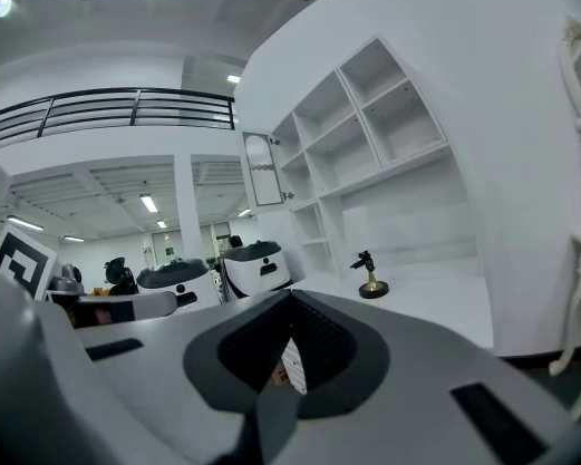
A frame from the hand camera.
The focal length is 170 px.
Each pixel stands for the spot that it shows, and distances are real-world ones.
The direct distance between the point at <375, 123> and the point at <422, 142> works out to 27 cm.
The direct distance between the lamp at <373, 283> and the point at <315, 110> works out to 117 cm.
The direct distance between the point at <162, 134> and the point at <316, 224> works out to 234 cm.
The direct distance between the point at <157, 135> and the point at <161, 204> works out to 276 cm.
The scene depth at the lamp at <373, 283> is 71 cm.
